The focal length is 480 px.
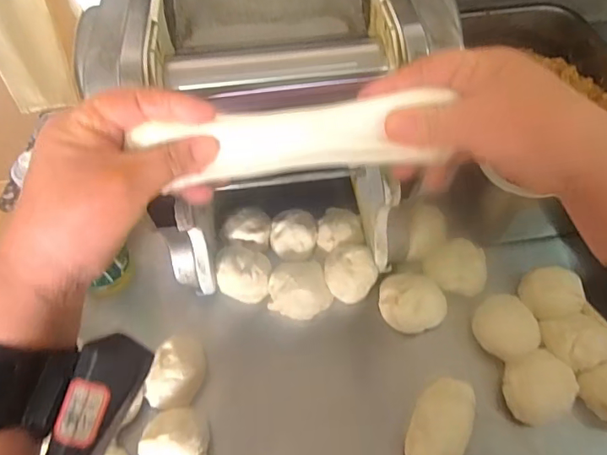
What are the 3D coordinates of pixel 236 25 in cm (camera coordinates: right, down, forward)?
(-6.2, -18.9, 42.8)

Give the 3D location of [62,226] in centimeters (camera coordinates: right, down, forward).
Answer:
(-11.2, -0.2, 22.7)

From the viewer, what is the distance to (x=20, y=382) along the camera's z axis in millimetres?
234

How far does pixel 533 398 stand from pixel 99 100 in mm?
508

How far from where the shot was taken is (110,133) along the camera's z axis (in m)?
0.246

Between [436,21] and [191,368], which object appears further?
[191,368]

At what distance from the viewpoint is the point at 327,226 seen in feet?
2.074

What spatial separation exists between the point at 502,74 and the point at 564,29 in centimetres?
58.5

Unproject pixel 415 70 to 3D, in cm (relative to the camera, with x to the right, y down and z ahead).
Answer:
(6.5, -9.2, 27.1)

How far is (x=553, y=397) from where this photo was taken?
52.7cm

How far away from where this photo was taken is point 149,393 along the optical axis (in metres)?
0.544

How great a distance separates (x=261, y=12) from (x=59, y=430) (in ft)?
1.182

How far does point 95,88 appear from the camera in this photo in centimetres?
33.2

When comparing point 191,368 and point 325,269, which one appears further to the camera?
point 325,269

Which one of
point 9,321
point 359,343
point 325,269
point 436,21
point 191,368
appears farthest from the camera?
point 359,343

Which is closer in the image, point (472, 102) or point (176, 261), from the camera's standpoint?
point (472, 102)

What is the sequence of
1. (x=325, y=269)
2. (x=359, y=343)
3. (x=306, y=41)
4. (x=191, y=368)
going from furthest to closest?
1. (x=359, y=343)
2. (x=325, y=269)
3. (x=191, y=368)
4. (x=306, y=41)

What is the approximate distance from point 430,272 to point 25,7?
0.524 meters

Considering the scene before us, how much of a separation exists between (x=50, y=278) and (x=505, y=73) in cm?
25.2

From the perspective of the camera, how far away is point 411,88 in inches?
10.69

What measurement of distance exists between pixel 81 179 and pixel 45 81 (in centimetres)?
18.2

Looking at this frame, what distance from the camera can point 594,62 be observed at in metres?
0.664

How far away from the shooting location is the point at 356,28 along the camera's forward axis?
0.431 m
